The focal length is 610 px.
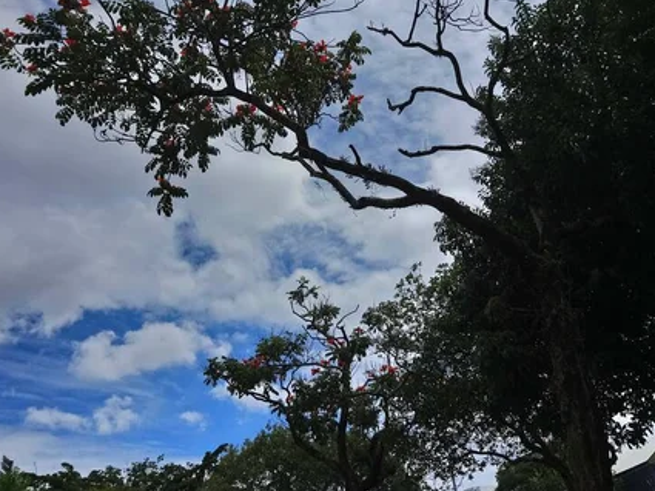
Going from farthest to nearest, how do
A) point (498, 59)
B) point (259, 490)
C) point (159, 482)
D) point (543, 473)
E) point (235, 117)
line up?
point (159, 482) > point (543, 473) > point (259, 490) > point (498, 59) > point (235, 117)

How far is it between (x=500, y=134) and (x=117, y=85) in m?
5.63

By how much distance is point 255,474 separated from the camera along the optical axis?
32.2 metres

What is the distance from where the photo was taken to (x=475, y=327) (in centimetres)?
1401

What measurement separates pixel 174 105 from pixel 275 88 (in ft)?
5.07

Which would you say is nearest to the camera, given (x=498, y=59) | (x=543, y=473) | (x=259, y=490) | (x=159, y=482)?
(x=498, y=59)

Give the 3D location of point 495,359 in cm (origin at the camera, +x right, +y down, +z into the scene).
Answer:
(339, 229, 1247)

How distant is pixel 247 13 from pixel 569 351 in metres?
6.47

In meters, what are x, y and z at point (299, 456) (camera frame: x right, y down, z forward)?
(-1.29, 9.85, 29.28)

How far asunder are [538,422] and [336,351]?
6508mm

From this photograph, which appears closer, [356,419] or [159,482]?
[356,419]

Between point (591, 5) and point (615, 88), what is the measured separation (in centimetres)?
158

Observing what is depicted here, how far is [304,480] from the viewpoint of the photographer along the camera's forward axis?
30.8m

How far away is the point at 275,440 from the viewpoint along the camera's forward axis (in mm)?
30972

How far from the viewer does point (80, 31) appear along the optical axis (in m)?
7.94

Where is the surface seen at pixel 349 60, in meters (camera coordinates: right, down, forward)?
(0.35, -2.99, 9.75)

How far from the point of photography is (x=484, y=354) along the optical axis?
41.0 feet

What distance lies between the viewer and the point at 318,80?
9609mm

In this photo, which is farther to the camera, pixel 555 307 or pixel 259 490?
pixel 259 490

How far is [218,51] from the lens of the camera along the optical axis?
827 centimetres

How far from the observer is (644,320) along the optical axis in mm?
12779

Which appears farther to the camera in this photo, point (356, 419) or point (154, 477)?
point (154, 477)

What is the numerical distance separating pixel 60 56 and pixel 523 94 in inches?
310
